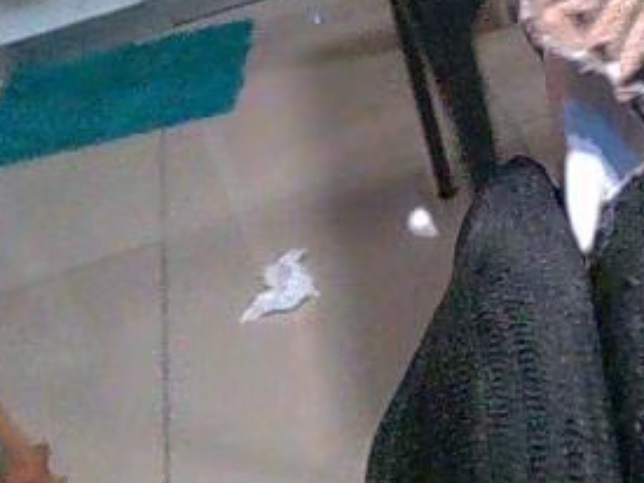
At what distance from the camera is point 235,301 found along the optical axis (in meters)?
1.257

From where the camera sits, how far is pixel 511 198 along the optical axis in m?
0.081

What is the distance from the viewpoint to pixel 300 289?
4.062ft

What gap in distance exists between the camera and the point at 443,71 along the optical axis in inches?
23.65

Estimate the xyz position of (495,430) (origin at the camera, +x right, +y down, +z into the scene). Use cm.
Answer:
(1.1, 1.2, 6.2)

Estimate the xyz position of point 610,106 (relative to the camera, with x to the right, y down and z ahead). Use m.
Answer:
(0.028, -0.013, 0.090)

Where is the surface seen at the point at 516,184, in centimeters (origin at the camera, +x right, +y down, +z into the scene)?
(1.7, -0.5, 8.4)

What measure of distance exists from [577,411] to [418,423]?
0.011 meters

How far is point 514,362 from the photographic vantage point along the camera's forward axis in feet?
0.212

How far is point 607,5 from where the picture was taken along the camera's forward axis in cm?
9.0

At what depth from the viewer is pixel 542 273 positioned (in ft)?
0.232

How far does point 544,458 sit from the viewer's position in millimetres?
60

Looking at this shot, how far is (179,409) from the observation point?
3.774ft
